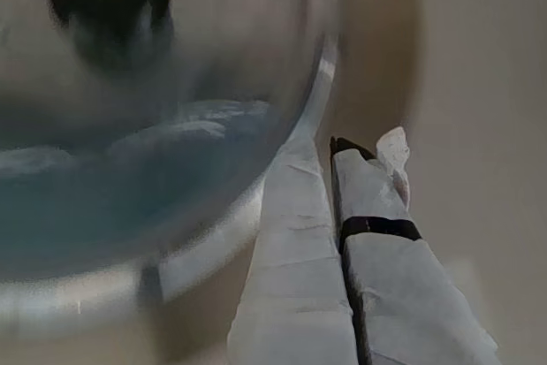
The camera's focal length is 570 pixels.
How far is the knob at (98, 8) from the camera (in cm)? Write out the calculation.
Physical span ~ 4.8 cm
Opposite edges: (50, 11), (171, 6)
Span in the image = sqrt((171 - 50)**2 + (11 - 6)**2) = 121 px
Distance = focal length * physical span / span in the image = 570 * 4.8 / 121 = 22.6 cm
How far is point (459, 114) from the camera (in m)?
0.247
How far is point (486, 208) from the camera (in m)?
0.241
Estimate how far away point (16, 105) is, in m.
0.225
